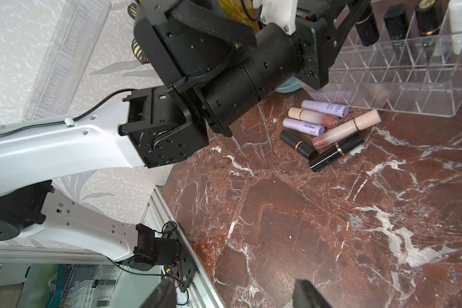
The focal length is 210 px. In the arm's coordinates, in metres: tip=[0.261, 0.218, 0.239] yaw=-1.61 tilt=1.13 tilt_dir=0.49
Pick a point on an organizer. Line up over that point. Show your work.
Organizer: at (418, 93)
Spot straight below the gripper: (381, 279)
Error right in the image ≈ 0.090 m
Error up in the image ≈ 0.198 m
Image right, in the arm's axes = (cos(yaw), sin(yaw)) = (cos(-1.61), sin(-1.61)) = (-0.039, -0.999)
Image up, in the arm's axes = (-sin(yaw), cos(yaw)) = (0.999, -0.039)
Move = error right × image right + error up × image up = 0.090 × (-0.039, -0.999) + 0.198 × (0.999, -0.039) = (0.194, -0.098) m
Target = tip + move = (0.261, 0.218) + (0.194, -0.098) = (0.455, 0.120) m
Distance to move = √(0.194² + (-0.098)²) = 0.217 m
Lined up before moving (within 0.02 m)? 0.217 ≥ 0.02, so no
